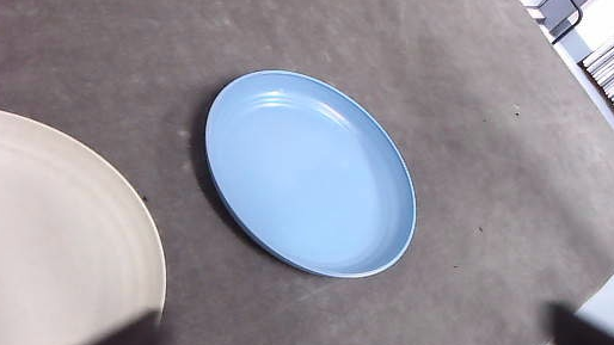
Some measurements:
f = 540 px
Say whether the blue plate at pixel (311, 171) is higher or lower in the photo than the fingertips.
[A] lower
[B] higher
B
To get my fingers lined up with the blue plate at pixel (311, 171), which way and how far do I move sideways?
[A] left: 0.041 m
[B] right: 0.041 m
A
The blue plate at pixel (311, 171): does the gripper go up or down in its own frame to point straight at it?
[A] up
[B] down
B
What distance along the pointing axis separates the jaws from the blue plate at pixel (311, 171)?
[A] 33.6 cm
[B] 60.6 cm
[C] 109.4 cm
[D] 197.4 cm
A
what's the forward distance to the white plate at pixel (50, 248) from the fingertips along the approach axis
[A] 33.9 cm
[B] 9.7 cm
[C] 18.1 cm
C
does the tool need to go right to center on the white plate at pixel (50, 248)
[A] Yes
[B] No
B
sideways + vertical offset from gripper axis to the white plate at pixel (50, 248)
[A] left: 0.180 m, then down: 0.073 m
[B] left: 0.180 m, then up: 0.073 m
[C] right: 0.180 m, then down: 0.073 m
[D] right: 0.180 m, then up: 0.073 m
A
